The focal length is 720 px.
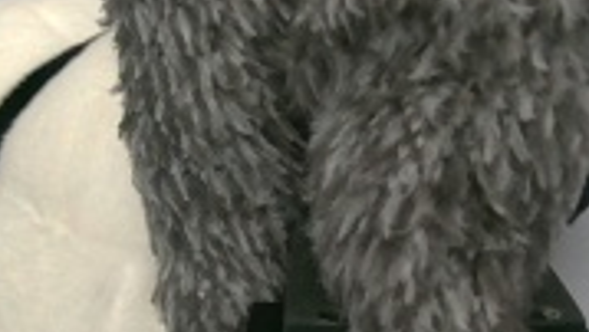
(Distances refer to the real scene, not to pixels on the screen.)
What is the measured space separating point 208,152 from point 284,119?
0.037 ft

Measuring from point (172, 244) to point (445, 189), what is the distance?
44 millimetres

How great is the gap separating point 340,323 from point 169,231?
0.03 meters

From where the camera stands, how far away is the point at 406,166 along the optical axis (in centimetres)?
7.6

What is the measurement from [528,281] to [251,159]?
1.55 inches

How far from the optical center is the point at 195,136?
97 mm

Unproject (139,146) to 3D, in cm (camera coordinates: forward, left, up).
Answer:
(10.3, 2.2, 0.3)

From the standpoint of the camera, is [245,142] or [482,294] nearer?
[482,294]

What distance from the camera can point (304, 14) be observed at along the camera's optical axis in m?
0.09

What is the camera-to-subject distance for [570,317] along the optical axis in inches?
3.11

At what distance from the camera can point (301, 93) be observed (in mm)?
90

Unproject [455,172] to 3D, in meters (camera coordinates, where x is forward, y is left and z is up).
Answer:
(0.075, -0.017, -0.001)

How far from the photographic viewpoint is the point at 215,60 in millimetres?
95

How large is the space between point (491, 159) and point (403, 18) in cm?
1.8

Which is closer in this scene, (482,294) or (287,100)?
(482,294)

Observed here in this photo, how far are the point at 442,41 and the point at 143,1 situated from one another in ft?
0.14

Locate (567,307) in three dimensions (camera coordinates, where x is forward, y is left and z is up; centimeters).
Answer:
(8.1, -3.2, -1.7)

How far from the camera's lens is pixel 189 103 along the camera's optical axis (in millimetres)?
97

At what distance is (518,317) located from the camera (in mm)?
73

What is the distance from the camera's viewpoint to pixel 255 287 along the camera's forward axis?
0.10 meters
